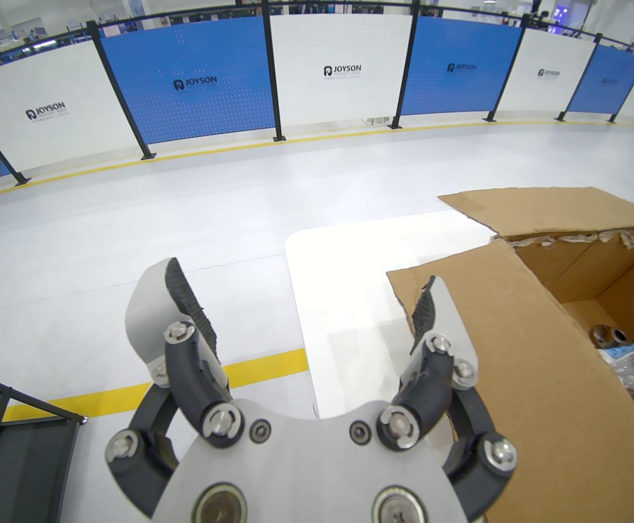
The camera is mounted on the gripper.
**Question:** Depth of the spot at pixel [355, 35] from the viewer? Reply in plain English.
**Answer:** I'd say 7 feet.

**Question:** Give me the range from the camera to the spot at pixel [79, 160]. Reply in plain English.
**Answer:** The spot at pixel [79, 160] sits about 8 feet away.

**Question:** camera to the spot at pixel [190, 30] distance pls
Reply in plain English.
**Answer:** Around 6 feet.

**Question:** How far does the spot at pixel [227, 56] lie from the point of view of this shot? Reply in plain English.
**Answer:** 7 feet.

**Question:** Looking at this photo, is the spot at pixel [230, 438] farther from the camera than the spot at pixel [540, 44]? Return a boolean.
**Answer:** False

**Question:** For this image, is the spot at pixel [322, 287] less than 2 feet away from the camera? Return a boolean.
**Answer:** True

**Question:** What is the true 3D distance from the spot at pixel [79, 160] to the spot at pixel [190, 30]? Reply in plain English.
**Answer:** Estimated: 6 feet.

**Question:** Find the distance between the spot at pixel [540, 44] and the spot at pixel [230, 438]. Reply in plain English.
**Answer:** Best guess: 16 feet.

